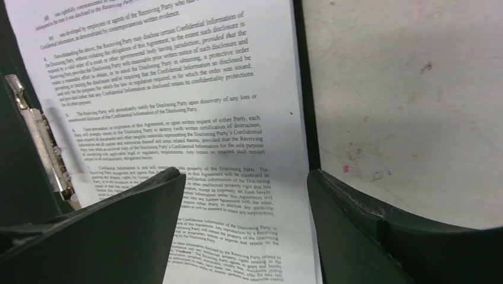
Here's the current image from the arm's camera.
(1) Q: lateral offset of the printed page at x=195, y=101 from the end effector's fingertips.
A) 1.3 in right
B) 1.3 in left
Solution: B)
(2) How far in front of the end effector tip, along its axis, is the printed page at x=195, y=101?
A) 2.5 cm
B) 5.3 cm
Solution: B)
